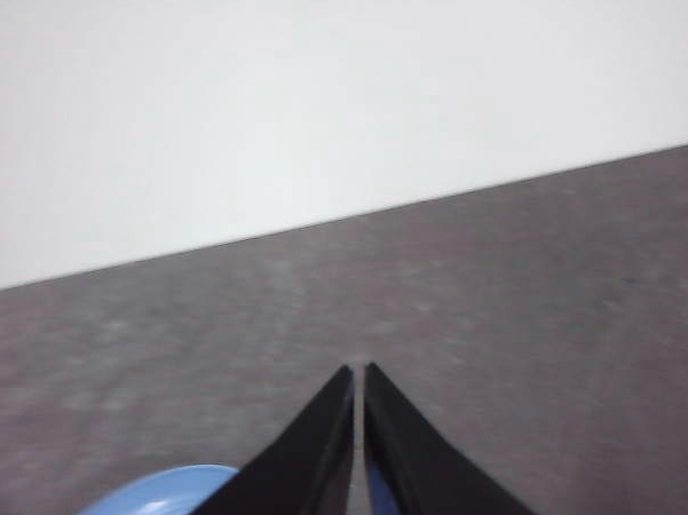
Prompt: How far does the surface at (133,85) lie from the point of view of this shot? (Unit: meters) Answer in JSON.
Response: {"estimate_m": 0.722}

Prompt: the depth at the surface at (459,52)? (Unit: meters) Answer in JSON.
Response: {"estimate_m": 0.652}

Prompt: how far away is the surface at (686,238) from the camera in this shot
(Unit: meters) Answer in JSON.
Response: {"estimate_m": 0.500}

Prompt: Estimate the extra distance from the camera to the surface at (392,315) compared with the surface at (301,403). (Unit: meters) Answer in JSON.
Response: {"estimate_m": 0.079}

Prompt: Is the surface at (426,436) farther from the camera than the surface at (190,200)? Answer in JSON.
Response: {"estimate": false}

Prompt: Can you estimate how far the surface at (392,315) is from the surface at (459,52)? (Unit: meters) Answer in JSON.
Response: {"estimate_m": 0.358}

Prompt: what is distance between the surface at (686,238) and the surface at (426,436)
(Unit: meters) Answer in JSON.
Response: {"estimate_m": 0.525}

